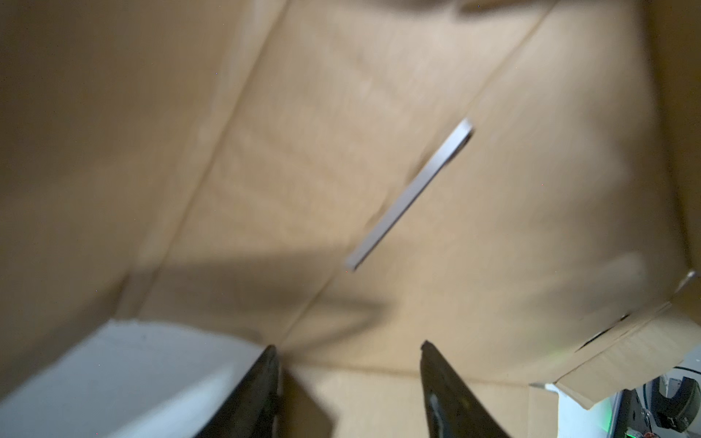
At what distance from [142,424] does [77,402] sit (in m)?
0.025

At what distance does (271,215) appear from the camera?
0.272ft

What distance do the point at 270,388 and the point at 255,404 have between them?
13mm

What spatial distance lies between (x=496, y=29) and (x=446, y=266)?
0.087 m

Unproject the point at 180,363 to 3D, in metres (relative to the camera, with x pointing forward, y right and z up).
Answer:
(0.116, -0.079, -0.066)

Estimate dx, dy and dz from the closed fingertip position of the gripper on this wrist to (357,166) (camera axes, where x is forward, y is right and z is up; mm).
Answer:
(-16, 4, 65)

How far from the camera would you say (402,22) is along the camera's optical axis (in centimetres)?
5.7

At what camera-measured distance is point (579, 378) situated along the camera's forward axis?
0.260 m

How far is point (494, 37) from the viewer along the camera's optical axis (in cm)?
6.2

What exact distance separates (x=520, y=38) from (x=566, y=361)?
0.303 metres

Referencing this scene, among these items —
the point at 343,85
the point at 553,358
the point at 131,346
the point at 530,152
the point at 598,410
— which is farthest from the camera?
the point at 598,410

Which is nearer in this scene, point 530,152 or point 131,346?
point 530,152

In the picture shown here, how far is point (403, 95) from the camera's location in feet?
0.221

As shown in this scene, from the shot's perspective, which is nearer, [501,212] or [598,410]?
[501,212]

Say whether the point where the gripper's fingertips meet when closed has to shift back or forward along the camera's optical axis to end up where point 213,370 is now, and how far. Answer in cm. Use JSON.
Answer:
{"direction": "forward", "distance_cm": 2.8}

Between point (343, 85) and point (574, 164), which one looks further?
point (574, 164)

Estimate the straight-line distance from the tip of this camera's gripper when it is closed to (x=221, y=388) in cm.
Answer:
7.5

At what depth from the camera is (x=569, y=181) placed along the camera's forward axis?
0.095m

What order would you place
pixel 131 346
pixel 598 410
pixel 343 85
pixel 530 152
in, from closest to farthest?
pixel 343 85, pixel 530 152, pixel 131 346, pixel 598 410

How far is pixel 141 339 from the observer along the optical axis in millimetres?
111

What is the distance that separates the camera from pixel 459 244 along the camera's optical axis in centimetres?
10.7

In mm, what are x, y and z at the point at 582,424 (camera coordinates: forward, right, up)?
(300, 284, -240)

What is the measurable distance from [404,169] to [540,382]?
311 mm

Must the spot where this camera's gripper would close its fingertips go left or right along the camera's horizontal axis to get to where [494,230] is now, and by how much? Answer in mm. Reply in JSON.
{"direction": "right", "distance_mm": 63}

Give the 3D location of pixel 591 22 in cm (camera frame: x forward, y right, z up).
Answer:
(6.3, 6.2, 4.6)

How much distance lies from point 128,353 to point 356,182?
12.2cm

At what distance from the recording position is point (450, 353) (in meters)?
0.179
